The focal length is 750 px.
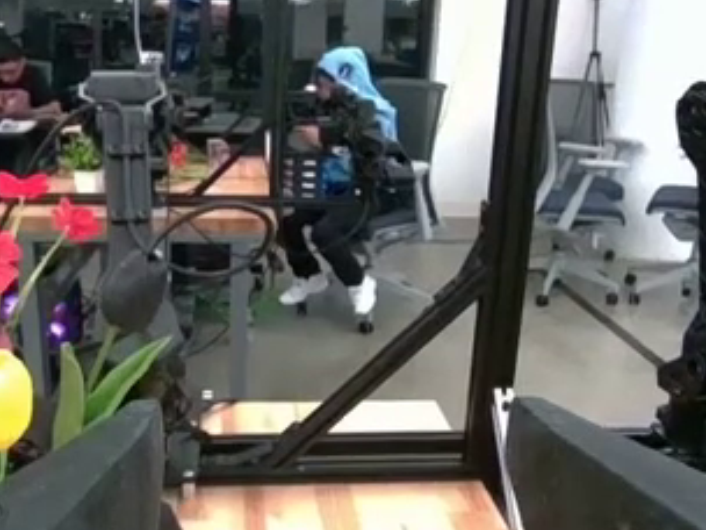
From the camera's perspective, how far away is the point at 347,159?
221.0 cm

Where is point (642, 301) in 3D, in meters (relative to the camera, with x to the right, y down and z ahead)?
(1.491, 0.195, 4.084)

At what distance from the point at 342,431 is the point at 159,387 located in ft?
1.15

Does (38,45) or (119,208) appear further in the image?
(38,45)

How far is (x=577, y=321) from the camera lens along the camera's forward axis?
149.43 inches

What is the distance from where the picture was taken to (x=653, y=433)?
0.89m

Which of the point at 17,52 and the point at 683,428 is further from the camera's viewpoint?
the point at 17,52

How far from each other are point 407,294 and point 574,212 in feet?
3.35

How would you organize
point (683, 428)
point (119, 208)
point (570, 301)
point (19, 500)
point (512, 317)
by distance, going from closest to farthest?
1. point (19, 500)
2. point (119, 208)
3. point (512, 317)
4. point (683, 428)
5. point (570, 301)

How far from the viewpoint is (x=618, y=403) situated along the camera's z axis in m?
2.98

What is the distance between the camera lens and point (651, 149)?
4326 millimetres

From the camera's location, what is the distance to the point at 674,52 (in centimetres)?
425.6

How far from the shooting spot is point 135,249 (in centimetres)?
60.7

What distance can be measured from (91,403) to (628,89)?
4.34m

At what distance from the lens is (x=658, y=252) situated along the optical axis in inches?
169.77

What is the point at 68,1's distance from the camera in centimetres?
428.3

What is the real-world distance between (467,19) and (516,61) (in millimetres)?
4254

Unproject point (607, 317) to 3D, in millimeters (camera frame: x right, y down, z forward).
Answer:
(1215, 259, 3772)

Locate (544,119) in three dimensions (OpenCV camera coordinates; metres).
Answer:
(0.174, -0.133, 0.723)

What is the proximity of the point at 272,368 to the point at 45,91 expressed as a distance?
2.59 metres

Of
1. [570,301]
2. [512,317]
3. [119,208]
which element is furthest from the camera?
[570,301]

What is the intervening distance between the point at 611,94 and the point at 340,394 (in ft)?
13.63

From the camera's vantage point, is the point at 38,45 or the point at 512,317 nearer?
the point at 512,317
